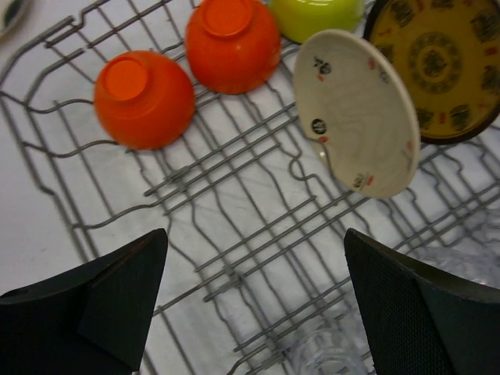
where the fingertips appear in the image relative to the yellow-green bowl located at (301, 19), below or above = below
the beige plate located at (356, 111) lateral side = right
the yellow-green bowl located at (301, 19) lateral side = right
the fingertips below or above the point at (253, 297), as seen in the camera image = above
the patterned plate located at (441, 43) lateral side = right
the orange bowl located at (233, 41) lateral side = left
